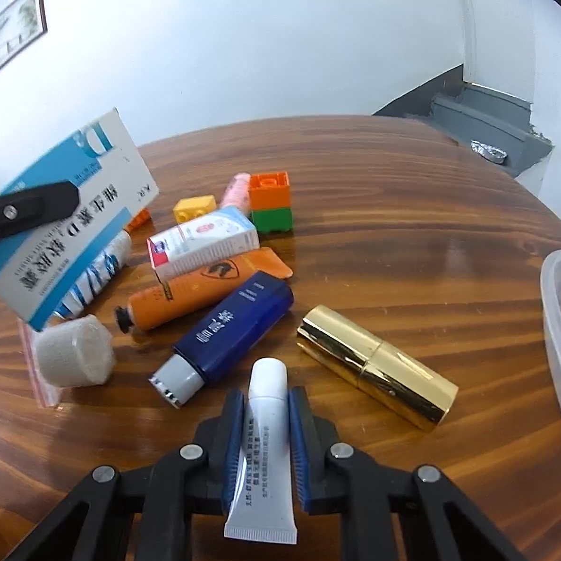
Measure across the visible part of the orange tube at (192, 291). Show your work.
Actual size ~ 11.3 cm
Opposite edges: (116, 320), (282, 259)
Size in the image = sqrt((282 - 116)**2 + (320 - 259)**2) = 177 px
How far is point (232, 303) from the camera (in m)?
0.149
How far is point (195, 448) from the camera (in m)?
0.077
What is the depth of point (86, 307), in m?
0.202
